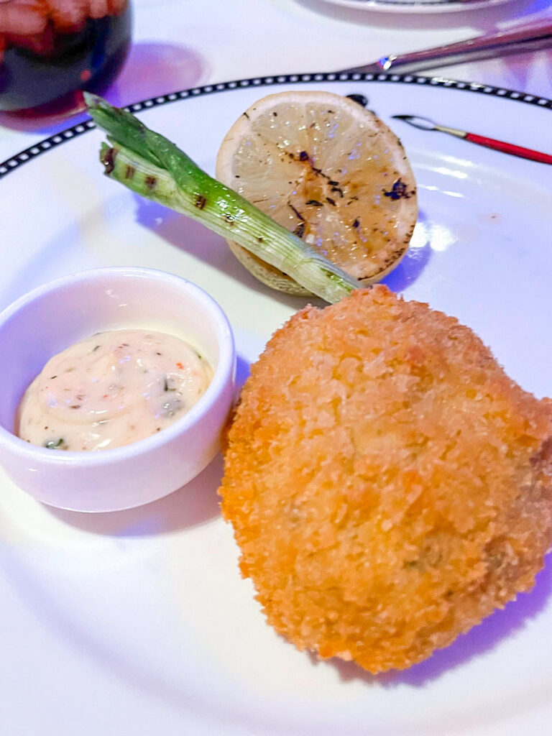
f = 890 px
Query: So how long's the creamy dipping sauce @ (113,390), in mm? Number only.
Result: 46
Query: Could you tell me the width of the grilled green onion @ (208,200), in mm? Number only.
Result: 12
Query: Tell me the distance between the camera and the creamy dipping sauce @ (113,390). I need it in mm. Number only.
Result: 206
Query: Can you estimate how wide the lemon slice pulp @ (323,182) actually is, in mm? Number only.
Result: 57
